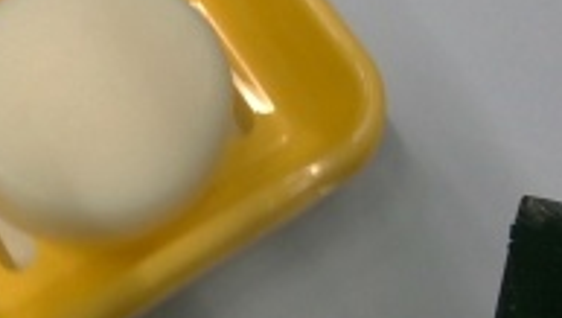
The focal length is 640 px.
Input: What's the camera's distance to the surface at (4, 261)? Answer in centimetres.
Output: 15.6 cm
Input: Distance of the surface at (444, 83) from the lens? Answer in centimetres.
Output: 21.1 cm
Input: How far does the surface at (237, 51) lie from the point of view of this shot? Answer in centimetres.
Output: 18.7 cm
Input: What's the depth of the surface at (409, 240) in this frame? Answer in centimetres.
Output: 19.3 cm
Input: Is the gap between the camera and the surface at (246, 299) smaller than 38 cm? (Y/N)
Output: Y
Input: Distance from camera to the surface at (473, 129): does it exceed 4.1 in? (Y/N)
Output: Y
